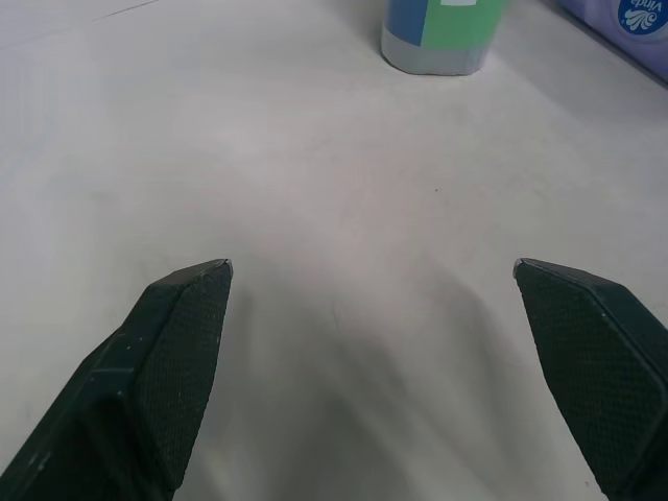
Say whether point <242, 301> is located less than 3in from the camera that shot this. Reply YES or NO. NO
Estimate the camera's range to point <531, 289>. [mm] 93mm
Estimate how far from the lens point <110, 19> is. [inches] 8.8in
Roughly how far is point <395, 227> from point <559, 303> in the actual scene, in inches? 2.7in
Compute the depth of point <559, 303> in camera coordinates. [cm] 8.1cm
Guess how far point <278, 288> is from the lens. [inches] 5.1in
